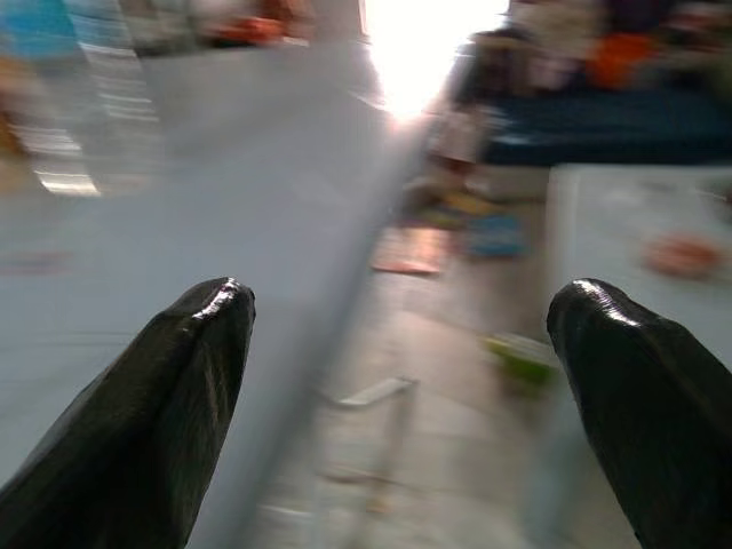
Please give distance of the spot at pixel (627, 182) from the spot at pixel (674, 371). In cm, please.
93.8 centimetres

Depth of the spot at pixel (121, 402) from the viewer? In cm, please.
5.9 centimetres

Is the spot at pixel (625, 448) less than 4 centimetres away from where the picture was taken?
No

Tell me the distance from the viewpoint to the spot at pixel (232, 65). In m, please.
0.783 metres

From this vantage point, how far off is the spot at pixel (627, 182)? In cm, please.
86.8 centimetres

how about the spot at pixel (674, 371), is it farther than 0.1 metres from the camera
No

